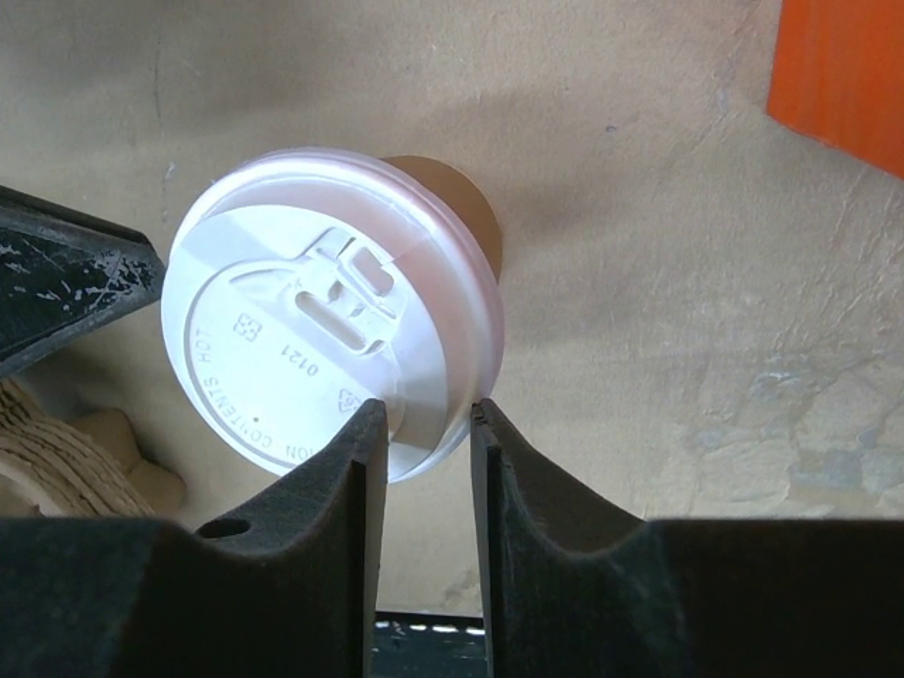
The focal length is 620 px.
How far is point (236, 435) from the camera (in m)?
0.162
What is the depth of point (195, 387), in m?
0.158
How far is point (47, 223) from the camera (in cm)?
13.5
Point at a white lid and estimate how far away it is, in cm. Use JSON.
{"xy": [321, 332], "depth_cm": 14.1}
